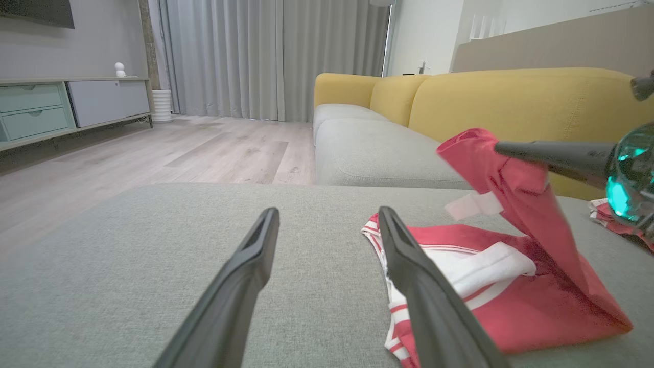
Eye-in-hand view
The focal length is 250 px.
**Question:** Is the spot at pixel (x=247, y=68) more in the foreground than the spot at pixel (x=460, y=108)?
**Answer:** no

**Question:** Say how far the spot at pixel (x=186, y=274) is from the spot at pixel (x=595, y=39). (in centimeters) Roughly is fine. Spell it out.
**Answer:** one hundred thirty-eight centimetres

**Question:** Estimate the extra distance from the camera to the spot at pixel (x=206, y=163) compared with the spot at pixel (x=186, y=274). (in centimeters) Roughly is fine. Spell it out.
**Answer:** one hundred forty-five centimetres

